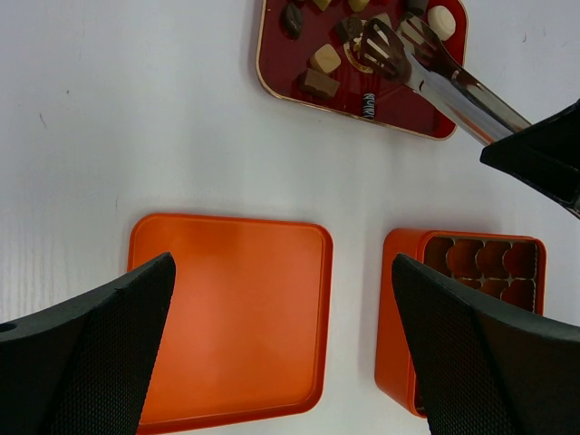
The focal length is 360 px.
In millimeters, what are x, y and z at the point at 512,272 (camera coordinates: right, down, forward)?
(250, 59, 397)

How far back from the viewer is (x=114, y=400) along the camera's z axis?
98 mm

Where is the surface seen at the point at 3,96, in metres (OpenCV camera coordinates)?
(-0.211, -0.090, 0.259)

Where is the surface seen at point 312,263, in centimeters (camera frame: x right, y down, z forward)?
(2.1, 4.3, 35.4)

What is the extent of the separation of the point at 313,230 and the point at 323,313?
84mm

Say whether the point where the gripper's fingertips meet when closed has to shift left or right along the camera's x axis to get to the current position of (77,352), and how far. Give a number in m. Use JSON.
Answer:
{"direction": "left", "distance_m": 0.045}

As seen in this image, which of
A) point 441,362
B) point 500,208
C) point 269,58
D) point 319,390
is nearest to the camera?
point 441,362

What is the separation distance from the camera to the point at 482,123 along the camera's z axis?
28.5 centimetres

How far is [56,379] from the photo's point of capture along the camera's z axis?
7.3 cm

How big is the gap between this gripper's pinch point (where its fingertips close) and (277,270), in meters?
0.19

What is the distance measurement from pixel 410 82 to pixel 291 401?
1.050 ft

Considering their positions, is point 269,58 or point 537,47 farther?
point 537,47

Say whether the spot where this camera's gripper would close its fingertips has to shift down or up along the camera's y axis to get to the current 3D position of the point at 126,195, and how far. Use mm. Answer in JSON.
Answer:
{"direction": "up", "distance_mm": 38}

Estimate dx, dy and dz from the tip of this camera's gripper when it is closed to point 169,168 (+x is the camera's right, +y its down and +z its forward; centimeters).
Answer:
(-10.0, -6.2, 15.4)

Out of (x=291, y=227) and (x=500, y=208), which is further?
(x=500, y=208)

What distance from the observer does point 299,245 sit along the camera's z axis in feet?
1.14

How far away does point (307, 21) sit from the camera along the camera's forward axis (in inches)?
13.68

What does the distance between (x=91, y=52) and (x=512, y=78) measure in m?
0.48

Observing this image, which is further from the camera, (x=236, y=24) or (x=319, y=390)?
(x=319, y=390)

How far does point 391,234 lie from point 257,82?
0.679ft

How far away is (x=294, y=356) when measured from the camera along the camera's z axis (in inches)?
13.71

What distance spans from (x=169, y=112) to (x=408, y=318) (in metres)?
0.26

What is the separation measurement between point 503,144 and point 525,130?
0.02 m

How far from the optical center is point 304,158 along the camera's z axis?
0.35m

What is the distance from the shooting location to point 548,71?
48.5 cm

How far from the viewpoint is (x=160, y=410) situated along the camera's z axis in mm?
302

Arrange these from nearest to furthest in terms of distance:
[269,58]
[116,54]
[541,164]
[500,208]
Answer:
[541,164] → [116,54] → [269,58] → [500,208]
